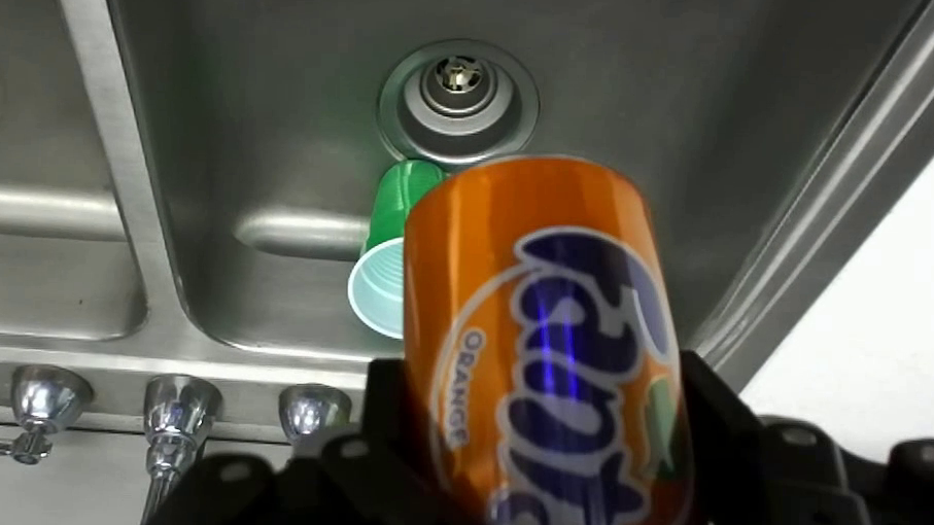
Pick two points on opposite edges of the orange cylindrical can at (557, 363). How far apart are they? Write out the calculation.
True span ≈ 5.1 cm
Edge pixels: (408, 386), (676, 345)
Span in pixels = sqrt((676 - 408)^2 + (386 - 345)^2) = 271 px
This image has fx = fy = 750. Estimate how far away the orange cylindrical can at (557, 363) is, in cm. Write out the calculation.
Depth = focal length * true span / span in pixels = 750 * 5.1 / 271 = 14.1 cm
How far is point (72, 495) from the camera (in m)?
0.61
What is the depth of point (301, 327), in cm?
57.0
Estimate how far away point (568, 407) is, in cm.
12.7
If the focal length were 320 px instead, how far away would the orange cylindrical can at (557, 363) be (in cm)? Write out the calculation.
Depth = focal length * true span / span in pixels = 320 * 5.1 / 271 = 6.0 cm
